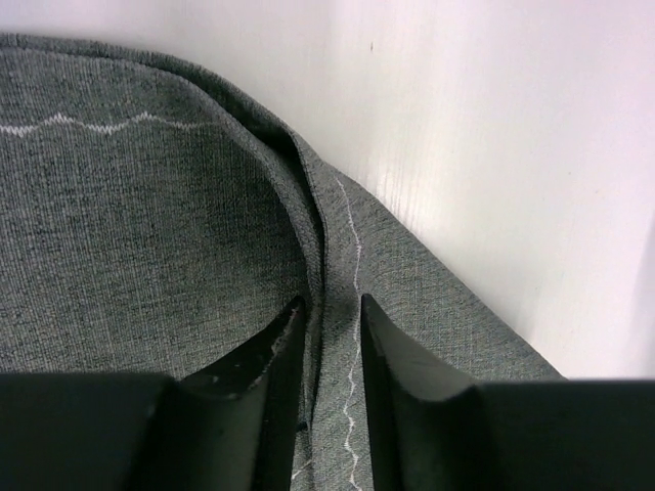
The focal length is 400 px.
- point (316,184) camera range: 14 cm
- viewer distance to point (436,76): 17 cm
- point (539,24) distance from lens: 19 cm
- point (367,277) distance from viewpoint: 17 cm
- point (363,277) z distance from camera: 17 cm
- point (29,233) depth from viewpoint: 12 cm
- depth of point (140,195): 13 cm
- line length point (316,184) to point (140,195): 6 cm
